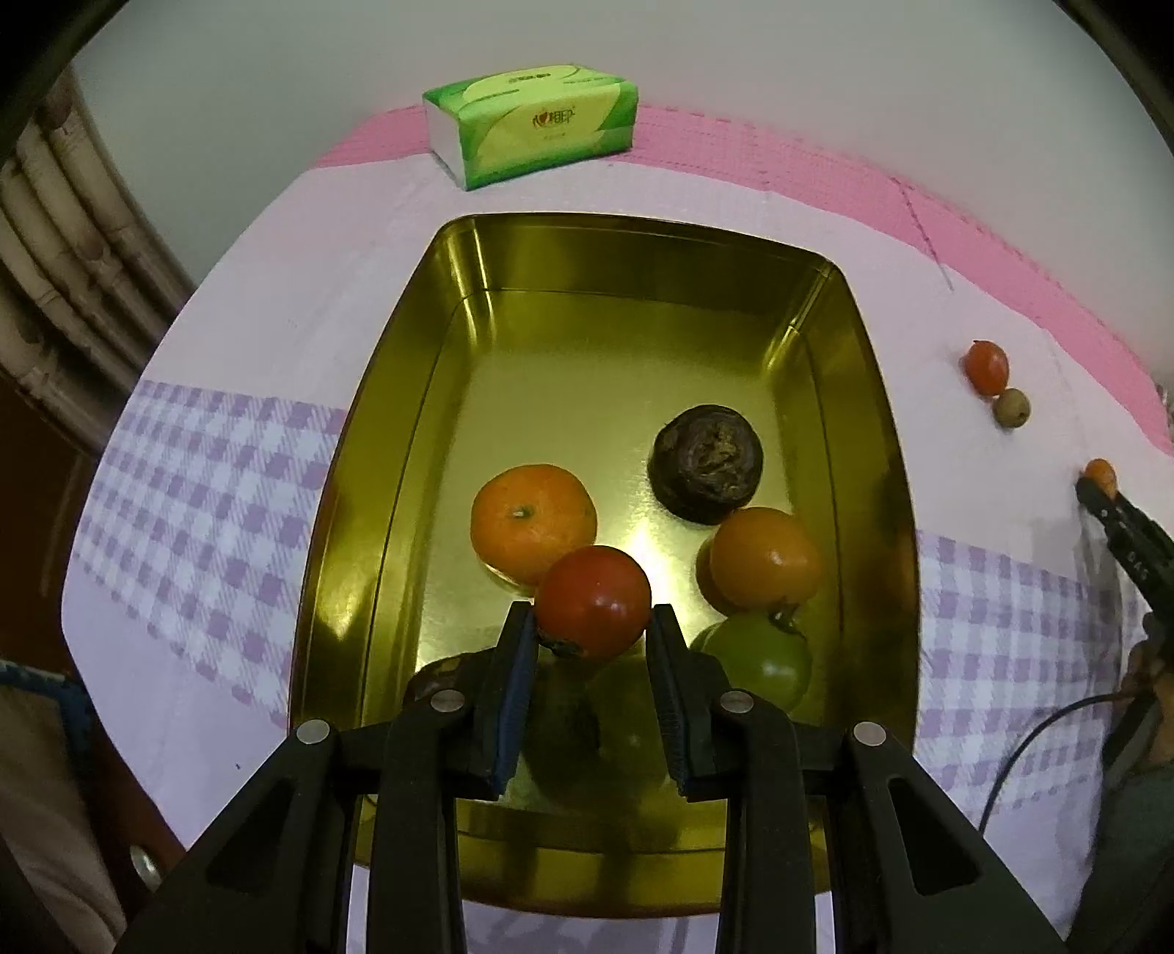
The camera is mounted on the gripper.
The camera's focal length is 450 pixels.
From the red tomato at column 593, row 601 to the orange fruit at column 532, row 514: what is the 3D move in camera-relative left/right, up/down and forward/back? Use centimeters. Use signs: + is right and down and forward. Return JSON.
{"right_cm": -1.8, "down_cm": -2.1, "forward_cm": 1.9}
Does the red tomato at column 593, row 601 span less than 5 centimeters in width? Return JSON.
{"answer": true}
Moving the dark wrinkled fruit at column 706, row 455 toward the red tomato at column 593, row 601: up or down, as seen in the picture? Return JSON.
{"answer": "down"}
